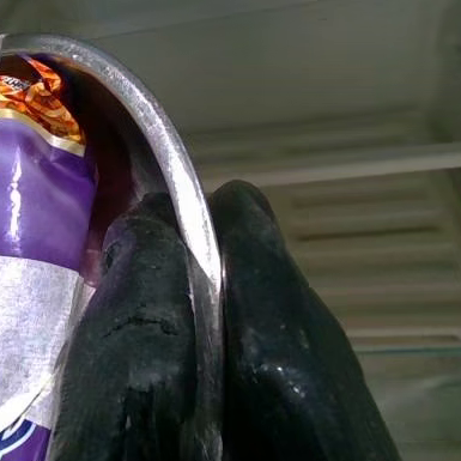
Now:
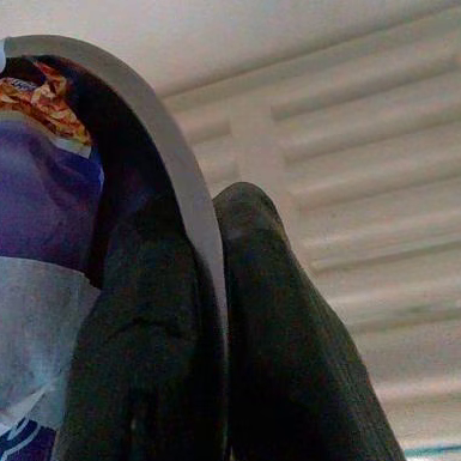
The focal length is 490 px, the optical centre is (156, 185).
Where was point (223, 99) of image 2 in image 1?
[258, 132]
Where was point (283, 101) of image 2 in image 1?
[298, 137]
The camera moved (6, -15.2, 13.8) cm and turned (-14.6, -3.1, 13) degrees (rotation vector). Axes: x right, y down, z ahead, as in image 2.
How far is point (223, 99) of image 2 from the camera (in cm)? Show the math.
Same point in image 1: (258, 132)
Lens distortion: small
Corrected for the turn = (258, 132) rotated by (14.6, 3.1, -13) degrees = (263, -29)
Shift in y = -29 − 99 = -128 px
Pixels from centre = -29 − 185 = -214 px
Depth = (focal length × move down − pixels from centre × move ahead) ÷ shift = (490 × (-15.2) − (-214) × 13.8) ÷ (-128) = (-7448 − (-2953.2)) ÷ (-128) = -4494.8 ÷ (-128) = 35.1 cm
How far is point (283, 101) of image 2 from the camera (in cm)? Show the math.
Same point in image 1: (298, 137)
Lens distortion: small
Corrected for the turn = (298, 137) rotated by (14.6, 3.1, -13) degrees = (307, -34)
Shift in y = -34 − 101 = -135 px
Pixels from centre = -34 − 185 = -219 px
Depth = (focal length × move down − pixels from centre × move ahead) ÷ shift = (490 × (-15.2) − (-219) × 13.8) ÷ (-135) = (-7448 − (-3022.2)) ÷ (-135) = -4425.8 ÷ (-135) = 32.8 cm
